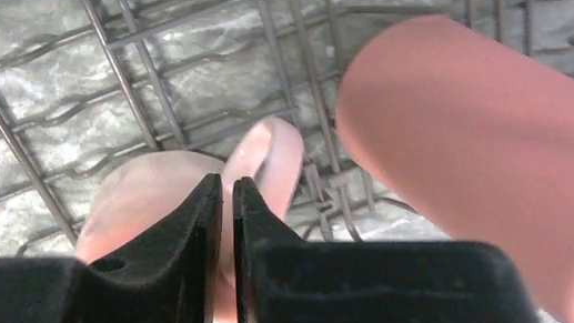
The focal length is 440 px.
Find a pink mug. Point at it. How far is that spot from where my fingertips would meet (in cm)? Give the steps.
Where the fingertips would meet: at (235, 180), depth ≈ 14.9 cm
Pink mug: at (474, 131), depth ≈ 14.4 cm
Ahead = object depth - fingertip depth = 14.4 - 14.9 = -0.5 cm
Right of the fingertips ≈ 7.9 cm
Down from the fingertips ≈ -1.7 cm
Total distance = √(ahead² + right² + down²) = √((-0.5)² + 7.9² + (-1.7)²) = 8.1 cm
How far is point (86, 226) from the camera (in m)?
0.184
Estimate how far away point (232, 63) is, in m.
0.208
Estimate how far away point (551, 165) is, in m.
0.121
